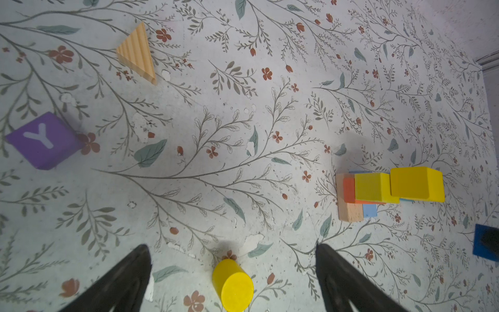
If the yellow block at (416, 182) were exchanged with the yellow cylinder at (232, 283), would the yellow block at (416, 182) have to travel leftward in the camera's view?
Yes

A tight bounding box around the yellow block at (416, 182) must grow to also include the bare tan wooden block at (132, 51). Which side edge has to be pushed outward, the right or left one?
Left

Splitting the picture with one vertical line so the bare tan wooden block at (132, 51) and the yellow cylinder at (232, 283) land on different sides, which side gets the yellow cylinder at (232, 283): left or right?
Right

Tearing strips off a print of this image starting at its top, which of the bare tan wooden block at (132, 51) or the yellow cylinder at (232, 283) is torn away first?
The bare tan wooden block

